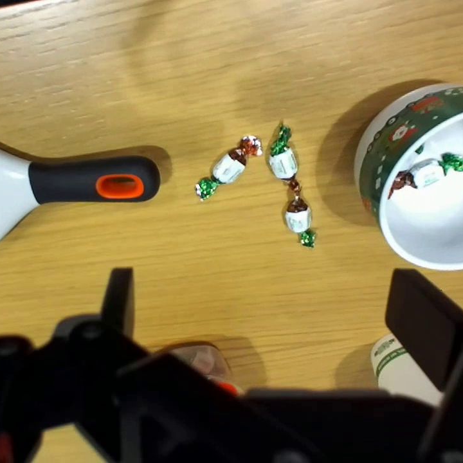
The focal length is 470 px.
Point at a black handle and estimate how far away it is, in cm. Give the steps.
Location: (114, 179)
Opposite edges: (30, 180), (159, 178)
Size in the image = sqrt((159 - 30)^2 + (180 - 178)^2) = 129 px
Real size: about 10.1 cm
Distance from the camera = focal length * real size / size in the image = 470 * 10.1 / 129 = 36.8 cm
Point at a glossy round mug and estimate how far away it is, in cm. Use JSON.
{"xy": [458, 222], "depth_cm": 36.9}
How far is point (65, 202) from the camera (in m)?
0.406
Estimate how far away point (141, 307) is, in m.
0.464
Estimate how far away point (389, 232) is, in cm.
32.1
